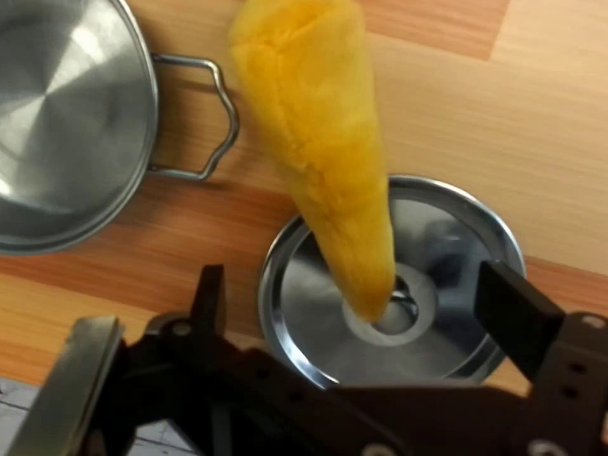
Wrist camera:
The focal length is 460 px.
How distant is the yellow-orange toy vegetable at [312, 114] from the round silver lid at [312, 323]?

93 mm.

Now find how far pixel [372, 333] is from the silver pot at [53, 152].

146 mm.

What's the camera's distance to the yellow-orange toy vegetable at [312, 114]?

139 mm.

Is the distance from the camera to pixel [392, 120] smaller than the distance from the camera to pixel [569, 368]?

No.

